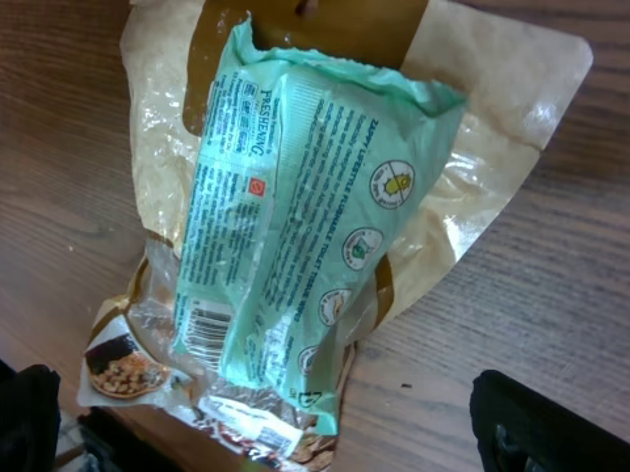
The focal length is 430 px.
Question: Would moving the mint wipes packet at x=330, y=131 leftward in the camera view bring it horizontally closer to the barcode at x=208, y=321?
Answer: yes

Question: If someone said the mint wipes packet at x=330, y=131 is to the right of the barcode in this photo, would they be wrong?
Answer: no

